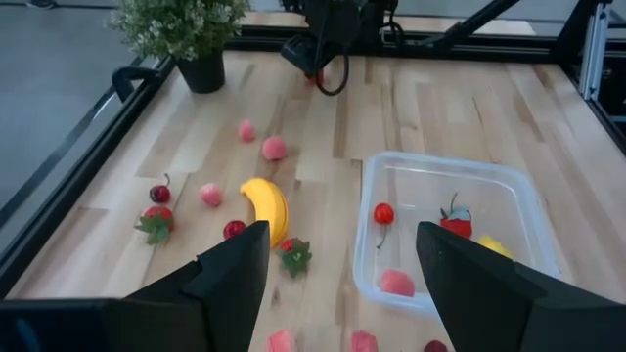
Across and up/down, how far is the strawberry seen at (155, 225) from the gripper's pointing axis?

7.5 in left and 4.4 in down

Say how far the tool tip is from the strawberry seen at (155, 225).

12.1 in

